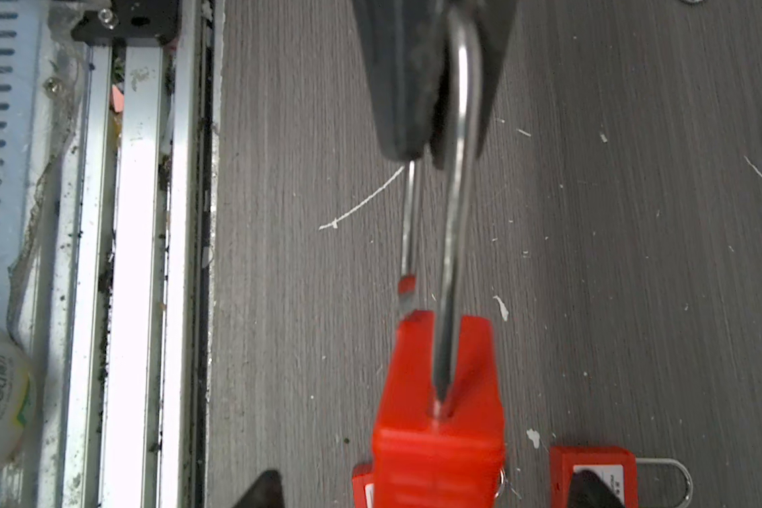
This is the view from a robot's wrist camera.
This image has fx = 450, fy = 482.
(1) To set a cup down as far from the padlock located at (609, 460) as possible, which side of the image should it go on, left or right?
Solution: left
(2) If an object at the centre and the padlock located at (609, 460) were listed from right to left, would the padlock located at (609, 460) be listed before or after the centre object?
Solution: before
